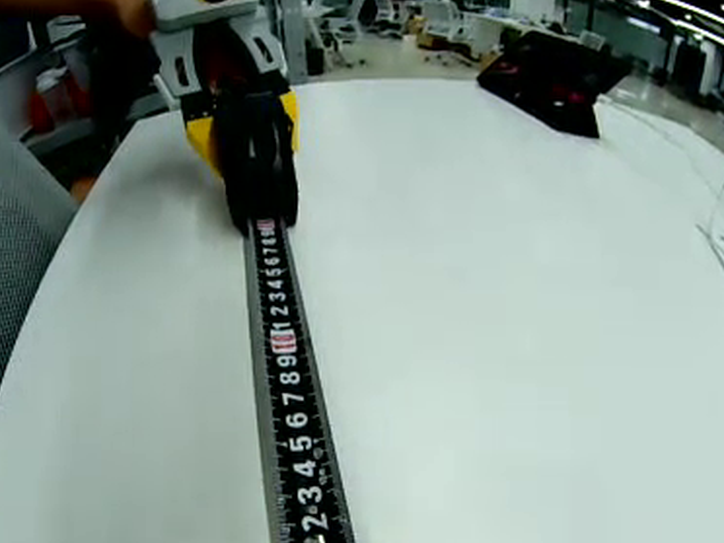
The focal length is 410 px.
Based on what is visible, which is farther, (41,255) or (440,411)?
(41,255)

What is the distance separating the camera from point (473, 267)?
9.01 inches

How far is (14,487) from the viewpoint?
0.382 ft

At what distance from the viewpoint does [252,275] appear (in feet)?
0.69

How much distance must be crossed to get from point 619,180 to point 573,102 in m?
0.15

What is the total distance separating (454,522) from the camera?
0.12 metres

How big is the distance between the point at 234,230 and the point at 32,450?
6.86 inches

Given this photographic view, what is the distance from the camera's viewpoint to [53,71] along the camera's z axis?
0.82m

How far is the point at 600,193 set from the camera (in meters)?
0.32

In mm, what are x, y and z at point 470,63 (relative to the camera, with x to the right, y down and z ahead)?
(1114, -2160, 3736)

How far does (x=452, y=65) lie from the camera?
3.59 meters

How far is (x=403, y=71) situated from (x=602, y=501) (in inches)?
145.38

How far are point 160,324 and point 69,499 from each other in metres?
0.10

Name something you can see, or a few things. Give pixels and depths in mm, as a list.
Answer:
- case [257,150]: 236 mm
- blade [285,394]: 152 mm

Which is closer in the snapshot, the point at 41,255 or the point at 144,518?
the point at 144,518

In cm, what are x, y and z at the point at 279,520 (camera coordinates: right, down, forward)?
(-2.5, 7.7, 11.0)

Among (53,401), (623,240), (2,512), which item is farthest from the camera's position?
(623,240)

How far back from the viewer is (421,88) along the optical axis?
508mm
